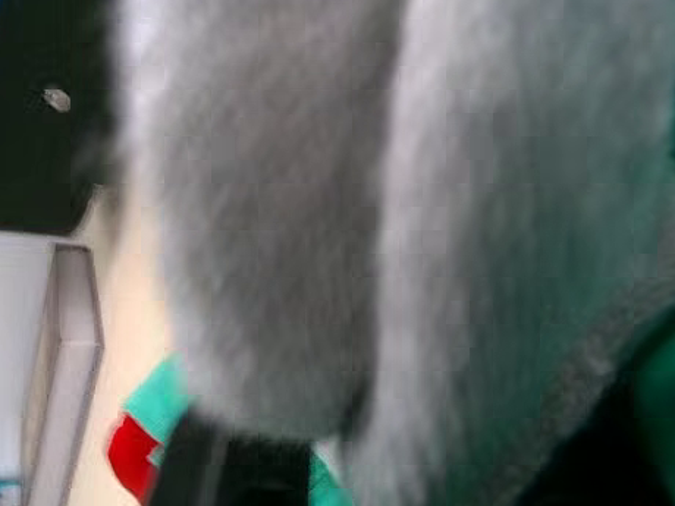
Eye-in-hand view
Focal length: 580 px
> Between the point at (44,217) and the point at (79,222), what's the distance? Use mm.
26 mm
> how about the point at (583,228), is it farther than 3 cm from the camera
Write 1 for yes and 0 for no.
1
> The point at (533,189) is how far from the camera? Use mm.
52 mm
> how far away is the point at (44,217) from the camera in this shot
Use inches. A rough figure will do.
17 in
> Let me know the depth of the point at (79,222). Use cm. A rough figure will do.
46 cm
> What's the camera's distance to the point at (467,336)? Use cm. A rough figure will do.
5 cm
